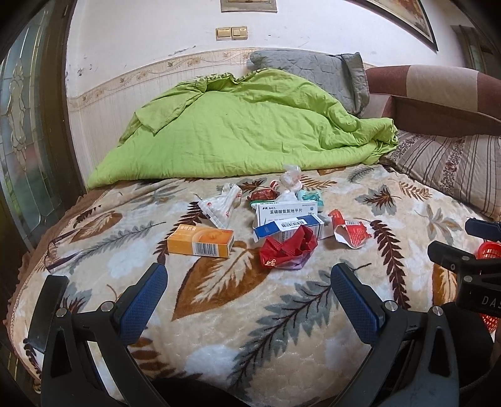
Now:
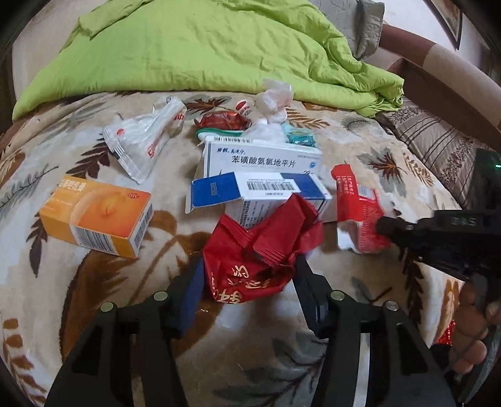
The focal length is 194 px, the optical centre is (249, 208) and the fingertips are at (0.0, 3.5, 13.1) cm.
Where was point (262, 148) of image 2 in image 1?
[284, 204]
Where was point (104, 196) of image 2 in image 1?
[209, 231]
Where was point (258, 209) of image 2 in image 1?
[289, 234]
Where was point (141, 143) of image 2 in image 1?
[222, 210]
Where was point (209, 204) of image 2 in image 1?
[265, 236]
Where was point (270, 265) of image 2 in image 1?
[289, 255]
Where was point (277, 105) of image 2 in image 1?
[292, 180]
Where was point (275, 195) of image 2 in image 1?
[295, 227]
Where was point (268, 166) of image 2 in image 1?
[288, 213]
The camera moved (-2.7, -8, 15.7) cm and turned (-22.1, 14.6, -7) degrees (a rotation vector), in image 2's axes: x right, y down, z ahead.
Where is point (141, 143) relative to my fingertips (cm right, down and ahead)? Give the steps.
Match in image 1: (222, 210)
Lens distortion: too large to triangulate
Estimated depth ≈ 16.0 cm
Right of the camera ≈ -10.6 cm
Down from the camera ≈ -6.3 cm
From the fingertips = (right, down, depth) - fingertips = (-10.6, -6.3, 16.0) - (0.0, 3.5, 13.1) = (-10.6, -9.8, 2.9) cm
Between the fingers? no
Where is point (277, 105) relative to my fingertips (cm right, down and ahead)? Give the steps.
Match in image 1: (292, 180)
Lens distortion: significant, but it mostly cancels in the depth
Corrected for the turn = (292, 180) rotated by (22.1, -14.6, 7) degrees = (252, 100)
Shift in x = 252 - 277 = -25 px
Pixels from centre = 252 - 249 = 3 px
Depth = (focal length × move right - pixels from centre × move ahead) / shift = (194 × (-2.7) - 3 × 15.7) / (-25) = (-523.8 - 47.1) / (-25) = -570.9 / (-25) = 22.8 cm
Right of the camera ≈ 3.6 cm
Down from the camera ≈ -13.6 cm
From the fingertips = (right, down, depth) - fingertips = (3.6, -13.6, 22.8) - (0.0, 3.5, 13.1) = (3.6, -17.1, 9.7) cm
Between the fingers? no
